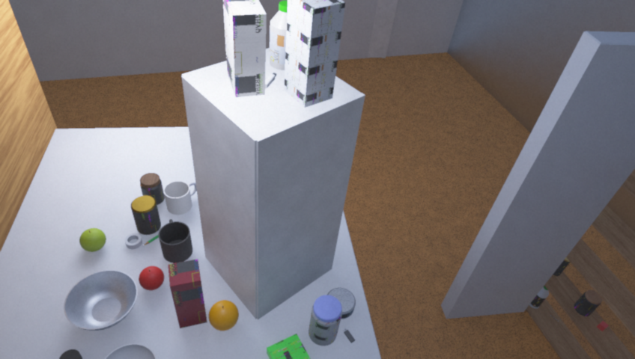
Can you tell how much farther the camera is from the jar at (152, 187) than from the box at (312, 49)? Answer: 2.1 ft
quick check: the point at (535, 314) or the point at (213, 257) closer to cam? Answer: The point at (213, 257)
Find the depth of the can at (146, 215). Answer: 4.4 ft
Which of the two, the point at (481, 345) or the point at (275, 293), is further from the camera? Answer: The point at (481, 345)
